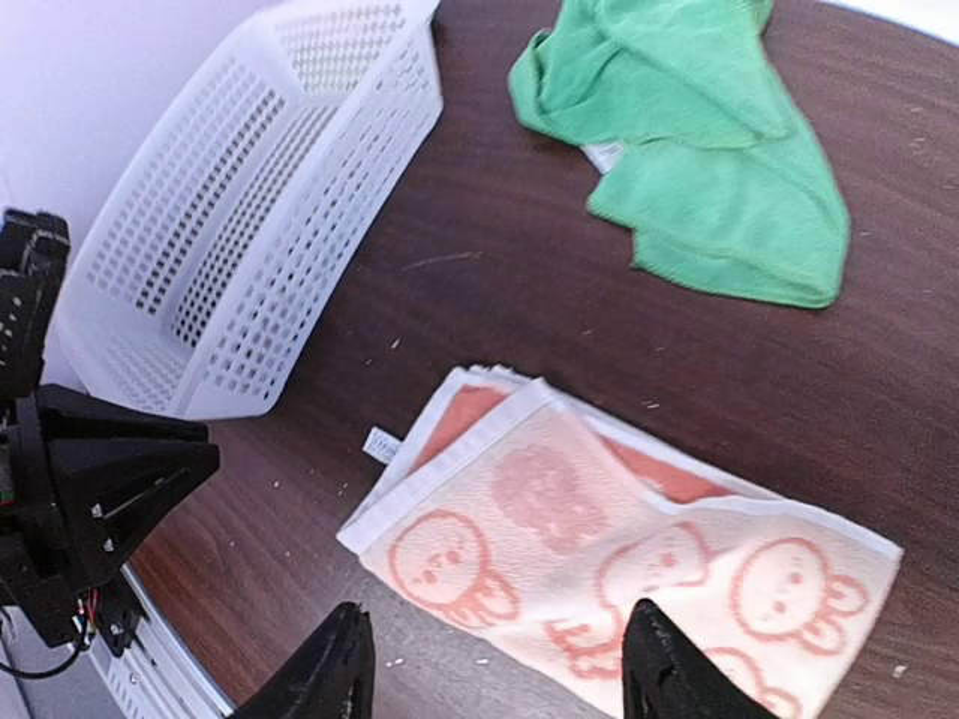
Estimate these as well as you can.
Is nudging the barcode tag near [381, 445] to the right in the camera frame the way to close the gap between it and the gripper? Yes.
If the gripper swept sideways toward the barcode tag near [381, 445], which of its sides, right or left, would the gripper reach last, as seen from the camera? Left.
